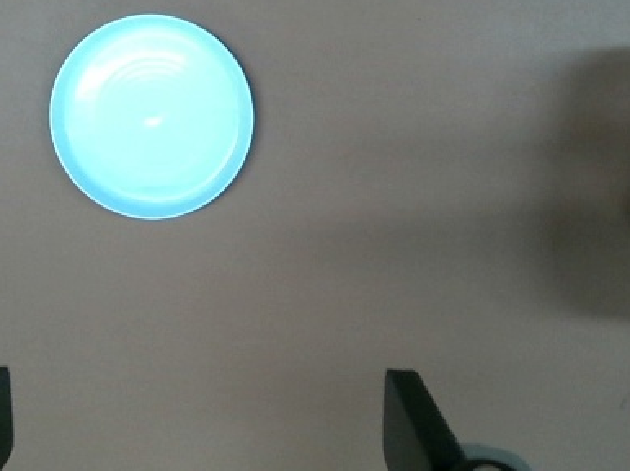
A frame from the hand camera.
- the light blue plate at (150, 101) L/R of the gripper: Left.
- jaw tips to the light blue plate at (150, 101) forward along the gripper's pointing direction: 42.7 centimeters.
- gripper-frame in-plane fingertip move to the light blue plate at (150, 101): Left by 7.0 centimeters, then up by 8.5 centimeters.
